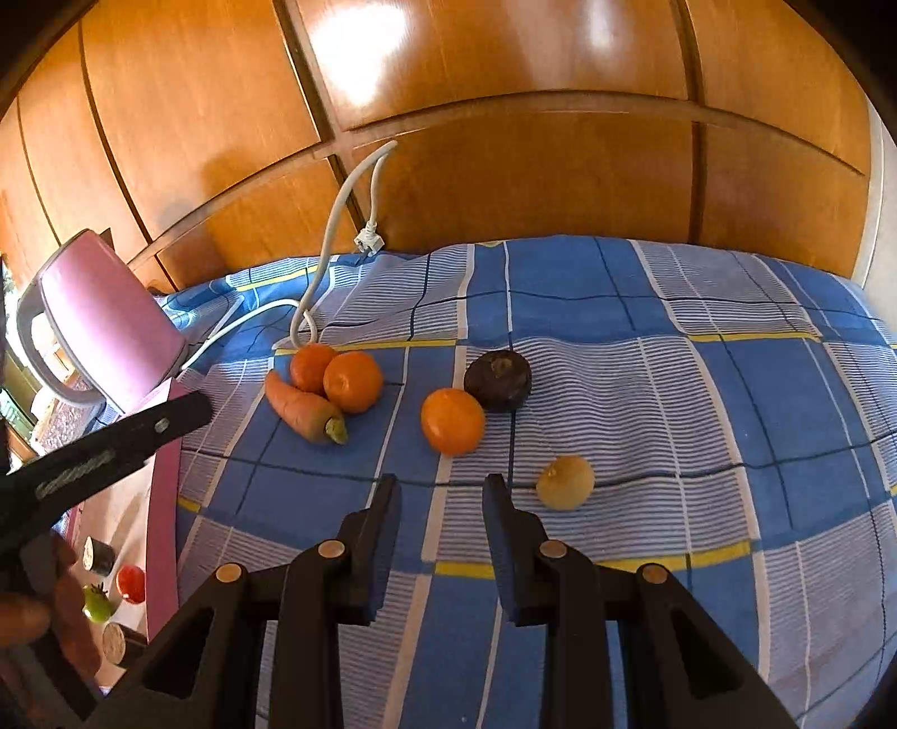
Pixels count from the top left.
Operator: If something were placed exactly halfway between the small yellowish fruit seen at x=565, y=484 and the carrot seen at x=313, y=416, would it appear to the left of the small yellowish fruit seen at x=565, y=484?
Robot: Yes
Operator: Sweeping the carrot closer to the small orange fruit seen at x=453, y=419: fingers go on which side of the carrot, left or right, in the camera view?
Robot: Left
